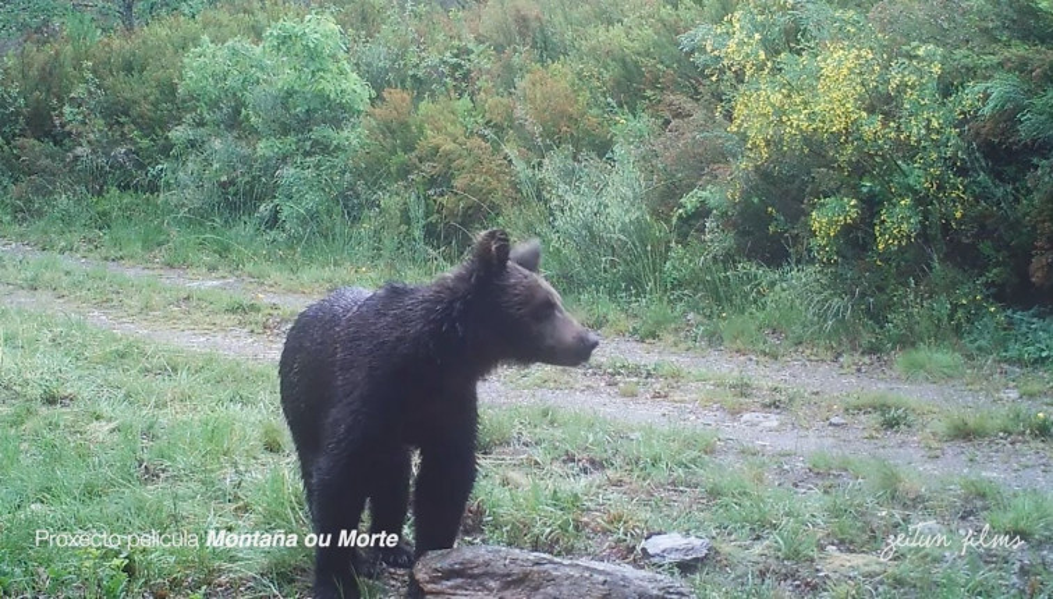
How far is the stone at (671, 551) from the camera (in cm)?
598.8
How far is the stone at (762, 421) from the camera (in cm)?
854.7
